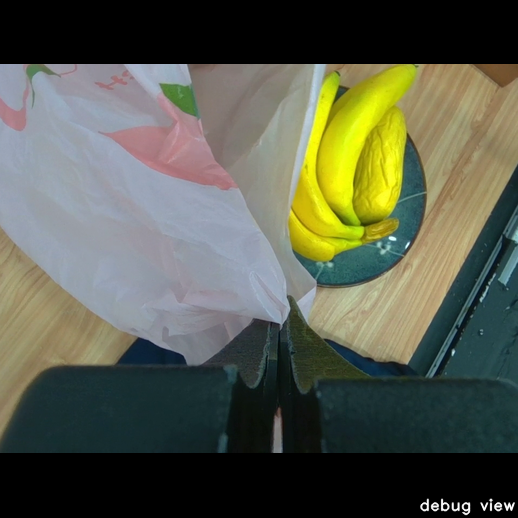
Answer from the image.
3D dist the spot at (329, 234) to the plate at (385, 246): 0.087 m.
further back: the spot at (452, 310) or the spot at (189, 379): The spot at (452, 310).
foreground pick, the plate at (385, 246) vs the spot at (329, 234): The spot at (329, 234).
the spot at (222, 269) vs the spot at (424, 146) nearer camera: The spot at (222, 269).
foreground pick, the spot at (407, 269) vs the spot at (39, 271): The spot at (39, 271).
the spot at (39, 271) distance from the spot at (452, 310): 0.430 m.
